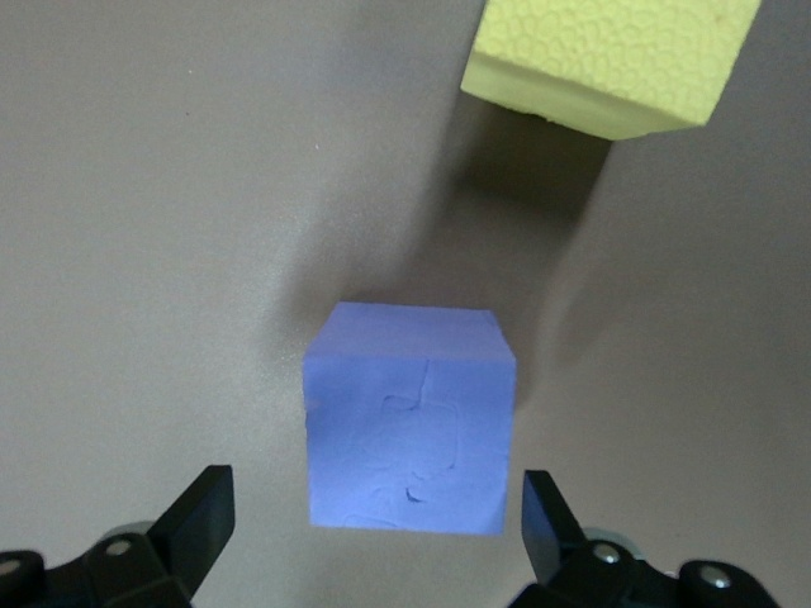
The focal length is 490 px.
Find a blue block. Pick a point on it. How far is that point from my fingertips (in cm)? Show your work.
Where the fingertips would meet: at (378, 494), depth ≈ 16.4 cm
Blue block: at (409, 385), depth ≈ 14.4 cm
Ahead = object depth − fingertip depth = 14.4 − 16.4 = -2.0 cm
Right of the fingertips ≈ 1.0 cm
Down from the fingertips ≈ -4.0 cm
Total distance = √(ahead² + right² + down²) = √((-2.0)² + 1.0² + (-4.0)²) = 4.6 cm
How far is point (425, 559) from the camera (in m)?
0.231
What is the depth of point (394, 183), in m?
0.186
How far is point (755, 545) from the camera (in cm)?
21.9
